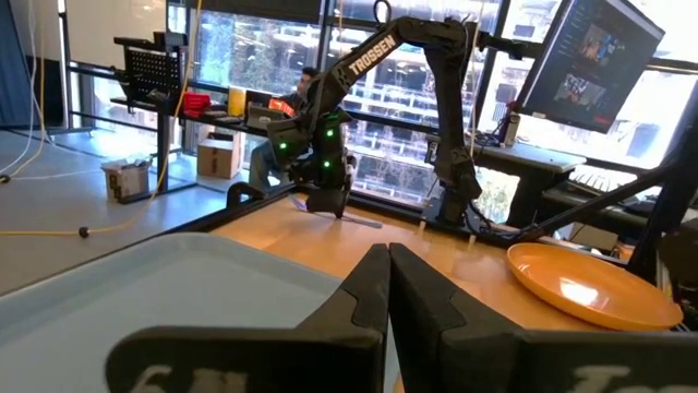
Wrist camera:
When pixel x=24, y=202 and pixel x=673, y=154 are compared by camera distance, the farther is pixel x=24, y=202.
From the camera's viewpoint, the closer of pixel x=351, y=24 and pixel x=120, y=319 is pixel x=120, y=319.
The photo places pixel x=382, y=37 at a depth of 0.61 meters.
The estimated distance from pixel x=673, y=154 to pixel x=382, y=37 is 0.55 meters.
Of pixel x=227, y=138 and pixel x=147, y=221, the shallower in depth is pixel x=147, y=221.
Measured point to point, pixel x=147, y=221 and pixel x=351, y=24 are 2.36 meters apart.
